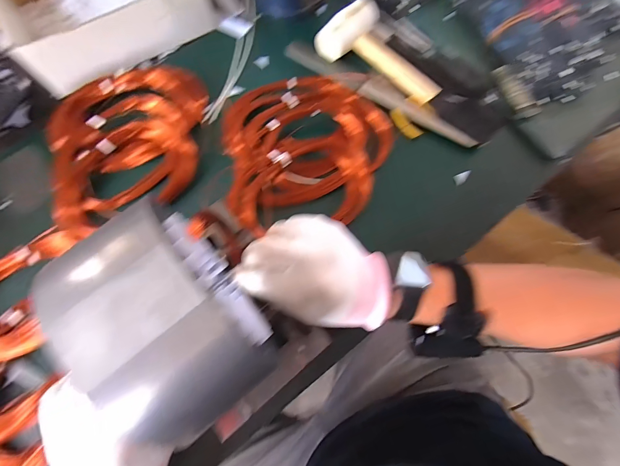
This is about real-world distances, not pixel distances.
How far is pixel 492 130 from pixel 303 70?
26.5 cm

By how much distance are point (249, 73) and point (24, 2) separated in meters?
0.342

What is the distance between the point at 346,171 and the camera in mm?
377

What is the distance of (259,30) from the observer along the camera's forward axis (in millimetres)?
457

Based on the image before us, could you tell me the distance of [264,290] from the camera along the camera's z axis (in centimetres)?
25.6

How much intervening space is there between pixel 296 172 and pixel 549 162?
1.072 feet

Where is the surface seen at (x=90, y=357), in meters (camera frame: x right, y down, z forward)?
(-0.107, 0.060, 0.150)

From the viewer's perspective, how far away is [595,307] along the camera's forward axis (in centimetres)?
27.6

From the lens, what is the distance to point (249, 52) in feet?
1.449

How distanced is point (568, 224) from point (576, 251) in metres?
0.554

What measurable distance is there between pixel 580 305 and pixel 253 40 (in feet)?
1.658

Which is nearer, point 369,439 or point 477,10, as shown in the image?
point 369,439

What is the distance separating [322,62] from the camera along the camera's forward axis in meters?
0.433

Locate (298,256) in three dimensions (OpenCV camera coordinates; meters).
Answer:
(-0.009, 0.018, 0.244)

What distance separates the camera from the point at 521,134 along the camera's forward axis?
401 millimetres

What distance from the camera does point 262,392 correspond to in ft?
0.986

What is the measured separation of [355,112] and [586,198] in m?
1.080

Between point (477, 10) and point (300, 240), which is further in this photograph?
point (477, 10)

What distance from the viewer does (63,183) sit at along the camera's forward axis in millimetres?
371

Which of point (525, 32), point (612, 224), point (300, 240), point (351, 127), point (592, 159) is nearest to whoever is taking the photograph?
point (300, 240)

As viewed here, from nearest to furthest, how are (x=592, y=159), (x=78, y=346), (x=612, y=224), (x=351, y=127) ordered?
(x=78, y=346) < (x=351, y=127) < (x=592, y=159) < (x=612, y=224)

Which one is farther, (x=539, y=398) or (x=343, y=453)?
(x=539, y=398)

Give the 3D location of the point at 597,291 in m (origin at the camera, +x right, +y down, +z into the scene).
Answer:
(0.261, 0.053, 0.280)
